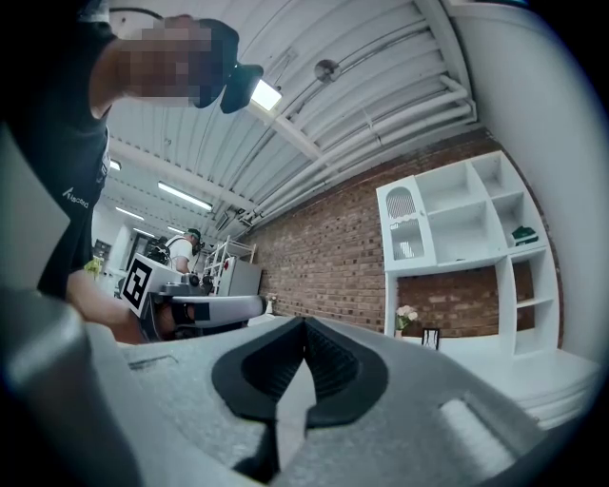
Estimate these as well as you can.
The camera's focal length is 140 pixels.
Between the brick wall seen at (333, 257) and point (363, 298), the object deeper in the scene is the brick wall seen at (333, 257).
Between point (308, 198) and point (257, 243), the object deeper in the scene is point (257, 243).
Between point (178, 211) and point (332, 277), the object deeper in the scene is point (178, 211).
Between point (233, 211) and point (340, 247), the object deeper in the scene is point (233, 211).
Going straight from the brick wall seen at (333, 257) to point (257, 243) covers 2.3 metres.
